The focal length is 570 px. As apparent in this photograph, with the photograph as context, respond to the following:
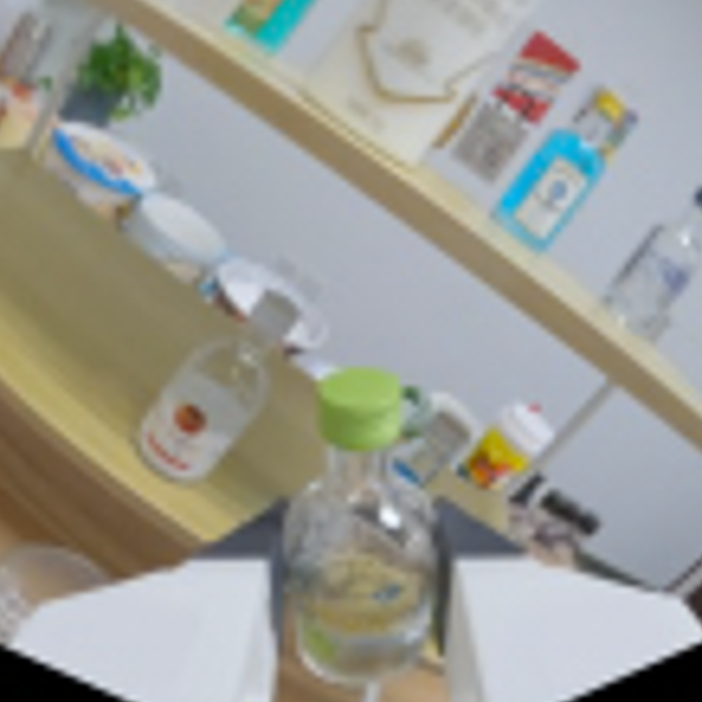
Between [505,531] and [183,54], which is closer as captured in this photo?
[183,54]

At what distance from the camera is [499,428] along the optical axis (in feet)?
2.300

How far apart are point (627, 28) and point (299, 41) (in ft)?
4.024

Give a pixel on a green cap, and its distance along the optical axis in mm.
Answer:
(363, 408), 99 mm

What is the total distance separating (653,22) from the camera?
1598mm

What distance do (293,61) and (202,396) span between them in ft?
6.202

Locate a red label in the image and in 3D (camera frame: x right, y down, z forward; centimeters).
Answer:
[209,415], at (-5.7, 2.8, 22.6)

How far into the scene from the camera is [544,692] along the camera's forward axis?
0.059 m

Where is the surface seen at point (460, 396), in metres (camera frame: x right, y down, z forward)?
(0.431, 0.189, 2.213)

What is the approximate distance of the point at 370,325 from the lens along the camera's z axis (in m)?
2.139

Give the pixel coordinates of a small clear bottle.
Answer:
(363,569)

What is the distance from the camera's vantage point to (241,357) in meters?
0.227

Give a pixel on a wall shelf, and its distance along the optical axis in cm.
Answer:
(273,106), 16.0 cm

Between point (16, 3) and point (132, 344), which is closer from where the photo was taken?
point (132, 344)

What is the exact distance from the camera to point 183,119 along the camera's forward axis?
1915mm

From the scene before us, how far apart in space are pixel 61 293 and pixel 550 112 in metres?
1.910

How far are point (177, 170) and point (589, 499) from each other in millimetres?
2250

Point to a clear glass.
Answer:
[41, 589]

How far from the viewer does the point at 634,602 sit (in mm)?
77

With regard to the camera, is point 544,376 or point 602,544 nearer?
point 544,376

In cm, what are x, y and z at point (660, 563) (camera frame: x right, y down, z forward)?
(159.4, 121.2, 249.5)

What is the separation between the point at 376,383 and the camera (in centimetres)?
10.4
